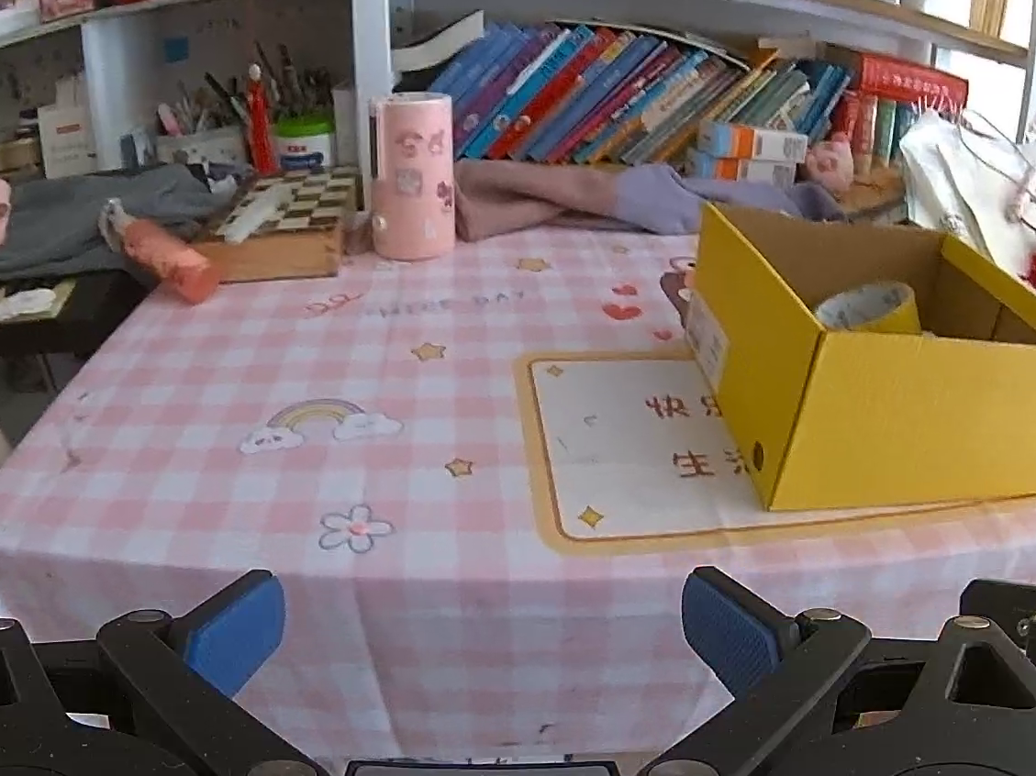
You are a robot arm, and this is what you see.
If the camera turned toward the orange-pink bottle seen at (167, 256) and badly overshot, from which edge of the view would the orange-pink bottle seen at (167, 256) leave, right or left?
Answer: Right.
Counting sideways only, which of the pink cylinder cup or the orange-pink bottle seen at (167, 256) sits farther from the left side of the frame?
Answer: The pink cylinder cup.
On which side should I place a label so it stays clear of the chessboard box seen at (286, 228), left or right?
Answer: Right.
